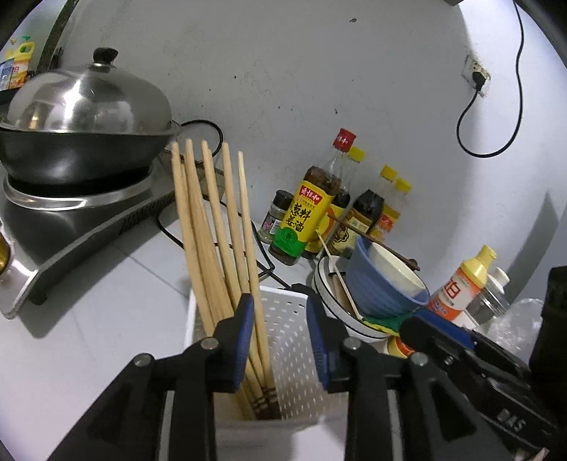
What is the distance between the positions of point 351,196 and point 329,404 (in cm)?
43.3

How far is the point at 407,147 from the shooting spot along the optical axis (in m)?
0.43

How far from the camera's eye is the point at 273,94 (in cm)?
41.5

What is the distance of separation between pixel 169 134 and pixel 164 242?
167 mm

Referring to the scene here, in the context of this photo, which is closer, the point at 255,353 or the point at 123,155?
the point at 255,353

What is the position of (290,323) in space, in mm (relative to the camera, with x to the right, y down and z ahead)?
(7, 79, 180)

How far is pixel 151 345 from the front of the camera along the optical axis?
0.591 feet

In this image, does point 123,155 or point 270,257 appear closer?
point 123,155

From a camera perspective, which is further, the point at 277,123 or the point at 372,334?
the point at 277,123

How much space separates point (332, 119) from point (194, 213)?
0.41m

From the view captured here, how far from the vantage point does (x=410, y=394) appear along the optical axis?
50 millimetres

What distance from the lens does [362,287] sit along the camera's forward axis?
1.033 ft

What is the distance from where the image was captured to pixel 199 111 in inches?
17.22

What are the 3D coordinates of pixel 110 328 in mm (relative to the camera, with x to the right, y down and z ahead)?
(-180, 100, 167)

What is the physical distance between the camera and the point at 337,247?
0.46 m

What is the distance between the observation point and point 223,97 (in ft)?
1.39

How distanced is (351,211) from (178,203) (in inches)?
14.68

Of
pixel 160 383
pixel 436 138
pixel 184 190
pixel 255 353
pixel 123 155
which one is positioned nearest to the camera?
pixel 160 383

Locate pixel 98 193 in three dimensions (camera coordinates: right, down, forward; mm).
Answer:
(-213, -47, 194)

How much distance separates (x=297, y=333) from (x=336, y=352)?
0.11 meters

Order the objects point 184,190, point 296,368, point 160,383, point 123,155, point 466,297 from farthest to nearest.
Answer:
point 466,297, point 123,155, point 296,368, point 184,190, point 160,383

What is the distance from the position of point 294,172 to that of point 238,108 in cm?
18.9

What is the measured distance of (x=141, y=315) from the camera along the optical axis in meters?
0.20
